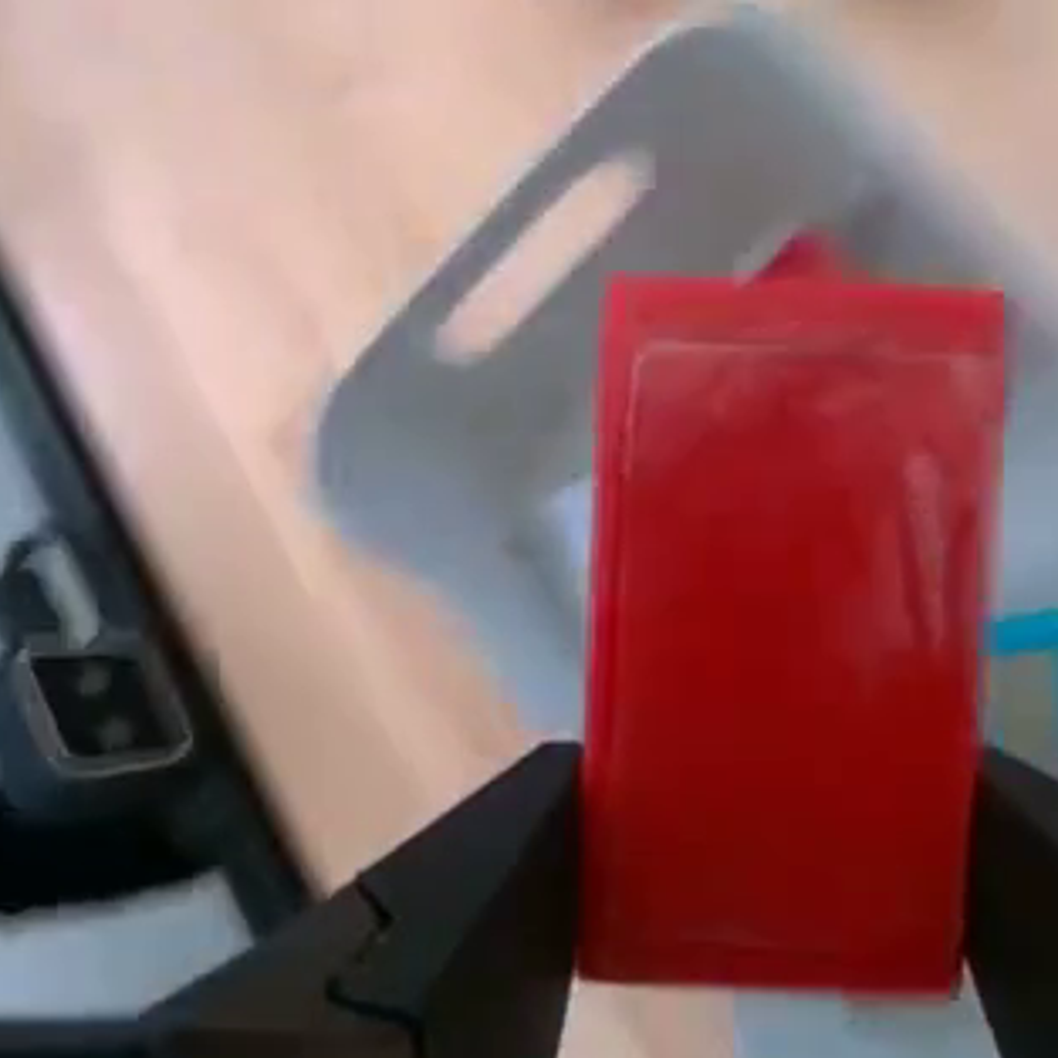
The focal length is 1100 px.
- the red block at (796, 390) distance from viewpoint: 8.8 centimetres
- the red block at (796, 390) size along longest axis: 5.9 centimetres
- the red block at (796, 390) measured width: 3.2 centimetres
